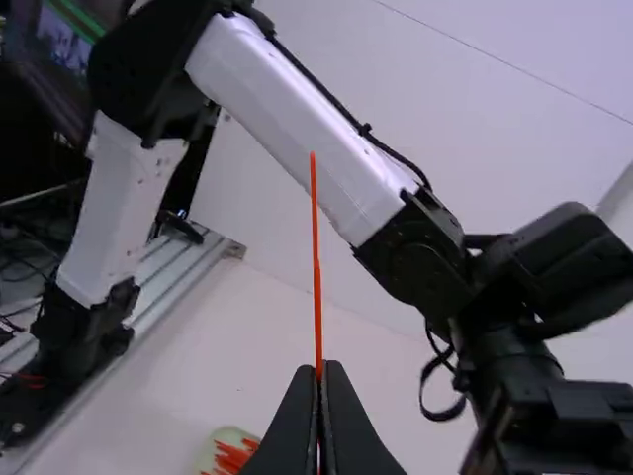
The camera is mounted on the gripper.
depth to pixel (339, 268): 34.9 inches
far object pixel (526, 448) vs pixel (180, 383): Pixel (180, 383)
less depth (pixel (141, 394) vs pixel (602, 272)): Pixel (602, 272)
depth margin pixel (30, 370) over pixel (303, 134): 7.2 inches
